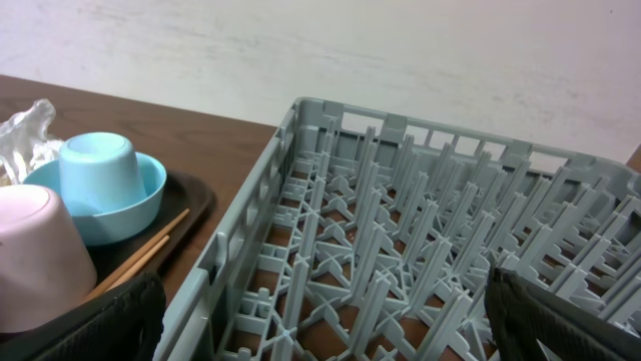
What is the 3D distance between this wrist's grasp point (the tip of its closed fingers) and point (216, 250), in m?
0.12

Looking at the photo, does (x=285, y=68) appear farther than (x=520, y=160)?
Yes

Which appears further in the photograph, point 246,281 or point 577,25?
point 577,25

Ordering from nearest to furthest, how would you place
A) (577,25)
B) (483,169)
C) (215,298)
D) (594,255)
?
(215,298) → (594,255) → (483,169) → (577,25)

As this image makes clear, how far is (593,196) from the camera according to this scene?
426 mm

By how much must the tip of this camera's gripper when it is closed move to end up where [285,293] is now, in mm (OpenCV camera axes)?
(-28, 67, 194)

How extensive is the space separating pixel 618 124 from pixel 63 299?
2.639 ft

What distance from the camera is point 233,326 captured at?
0.25 m

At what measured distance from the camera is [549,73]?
0.53 m

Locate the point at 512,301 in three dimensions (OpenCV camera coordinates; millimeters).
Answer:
(46, 29, 76)

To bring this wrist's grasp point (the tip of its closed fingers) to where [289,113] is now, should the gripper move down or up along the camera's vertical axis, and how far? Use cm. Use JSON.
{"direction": "up", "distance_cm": 11.6}

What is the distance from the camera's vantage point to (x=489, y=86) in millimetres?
550

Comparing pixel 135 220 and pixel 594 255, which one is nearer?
pixel 135 220

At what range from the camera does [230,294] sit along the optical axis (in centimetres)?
23.1

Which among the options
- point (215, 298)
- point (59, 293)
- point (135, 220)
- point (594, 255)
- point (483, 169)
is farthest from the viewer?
point (483, 169)

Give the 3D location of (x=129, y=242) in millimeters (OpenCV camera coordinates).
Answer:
(-176, 59, 303)

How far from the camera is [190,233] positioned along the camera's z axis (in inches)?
13.11

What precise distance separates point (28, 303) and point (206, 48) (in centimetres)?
45.6

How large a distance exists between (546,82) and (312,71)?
393 millimetres

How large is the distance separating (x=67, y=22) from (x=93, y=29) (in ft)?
0.14

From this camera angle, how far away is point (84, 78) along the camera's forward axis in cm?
59.4

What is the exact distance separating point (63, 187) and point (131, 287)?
0.25m

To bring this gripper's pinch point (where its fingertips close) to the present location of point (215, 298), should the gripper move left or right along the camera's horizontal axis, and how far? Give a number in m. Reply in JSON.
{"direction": "left", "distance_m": 0.063}

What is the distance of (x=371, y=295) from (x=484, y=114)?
1.593 feet

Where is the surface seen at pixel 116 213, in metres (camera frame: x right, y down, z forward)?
(-0.172, 0.029, 0.277)

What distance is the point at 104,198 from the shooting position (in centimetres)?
27.9

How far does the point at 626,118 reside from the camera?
55.9 centimetres
